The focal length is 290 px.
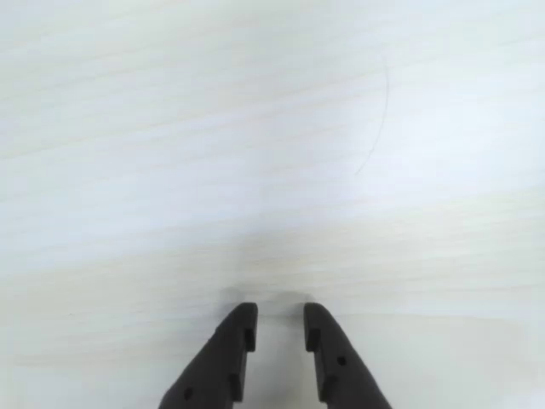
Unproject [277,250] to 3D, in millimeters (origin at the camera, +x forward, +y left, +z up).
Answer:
(127, -12, -11)

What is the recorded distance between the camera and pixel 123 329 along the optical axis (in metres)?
0.14

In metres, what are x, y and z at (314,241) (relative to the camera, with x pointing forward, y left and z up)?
(0.125, -0.028, -0.008)

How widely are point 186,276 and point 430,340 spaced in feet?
0.34

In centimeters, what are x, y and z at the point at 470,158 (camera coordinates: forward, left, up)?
(11.7, -8.7, 2.6)

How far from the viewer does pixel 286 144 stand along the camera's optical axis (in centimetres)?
12.6

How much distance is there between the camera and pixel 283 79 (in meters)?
0.13

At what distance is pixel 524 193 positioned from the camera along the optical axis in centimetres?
11.4

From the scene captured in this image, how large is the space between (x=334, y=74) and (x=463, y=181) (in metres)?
0.07

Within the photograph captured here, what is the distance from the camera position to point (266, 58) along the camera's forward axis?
12.7 centimetres

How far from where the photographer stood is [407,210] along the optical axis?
120mm

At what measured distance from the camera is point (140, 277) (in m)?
0.14

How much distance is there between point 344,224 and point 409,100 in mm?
56

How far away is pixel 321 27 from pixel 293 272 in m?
0.10

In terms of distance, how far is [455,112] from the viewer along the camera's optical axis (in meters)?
0.12

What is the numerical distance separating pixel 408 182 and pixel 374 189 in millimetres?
13

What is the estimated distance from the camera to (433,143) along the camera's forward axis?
11.8cm

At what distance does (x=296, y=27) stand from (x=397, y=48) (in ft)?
0.14
